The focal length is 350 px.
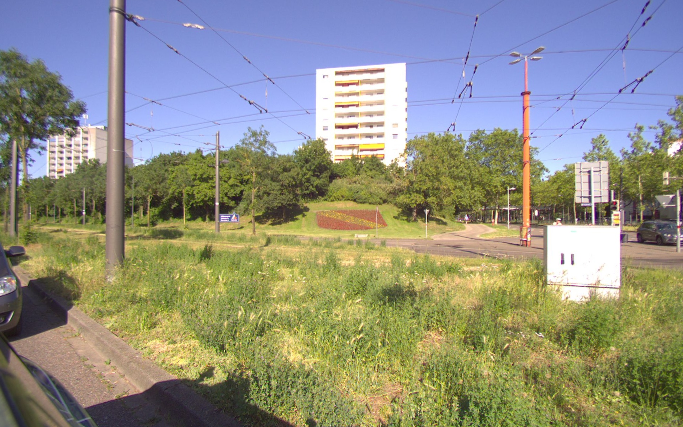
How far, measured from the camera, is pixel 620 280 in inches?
246

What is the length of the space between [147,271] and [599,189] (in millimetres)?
33322

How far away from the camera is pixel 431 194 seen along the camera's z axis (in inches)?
1856

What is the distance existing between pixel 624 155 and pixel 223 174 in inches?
2168

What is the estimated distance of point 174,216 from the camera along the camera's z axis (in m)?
66.5

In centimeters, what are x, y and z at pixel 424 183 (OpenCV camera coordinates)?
(1120, -359, 4502)

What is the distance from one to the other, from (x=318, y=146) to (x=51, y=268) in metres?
46.5

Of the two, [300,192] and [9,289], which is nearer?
[9,289]

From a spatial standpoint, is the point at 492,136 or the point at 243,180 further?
the point at 492,136

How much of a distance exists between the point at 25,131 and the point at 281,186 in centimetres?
2953

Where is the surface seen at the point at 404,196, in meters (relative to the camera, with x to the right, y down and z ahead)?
(10.20, -2.33, 52.81)

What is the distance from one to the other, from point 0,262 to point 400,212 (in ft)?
159

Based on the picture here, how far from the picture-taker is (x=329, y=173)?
5406cm

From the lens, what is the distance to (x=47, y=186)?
70842 millimetres

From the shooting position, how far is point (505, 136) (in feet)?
229

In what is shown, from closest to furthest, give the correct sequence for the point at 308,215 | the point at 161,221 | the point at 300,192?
the point at 308,215 < the point at 300,192 < the point at 161,221

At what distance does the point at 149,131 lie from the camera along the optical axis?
52.9ft

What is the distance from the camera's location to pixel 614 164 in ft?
170

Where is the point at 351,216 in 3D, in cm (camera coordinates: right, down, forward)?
(204, 55, 4851)

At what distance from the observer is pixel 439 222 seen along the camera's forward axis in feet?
170

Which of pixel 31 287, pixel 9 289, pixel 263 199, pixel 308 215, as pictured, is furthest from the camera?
pixel 308 215

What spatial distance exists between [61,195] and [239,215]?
29744 mm

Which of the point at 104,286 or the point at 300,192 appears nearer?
the point at 104,286
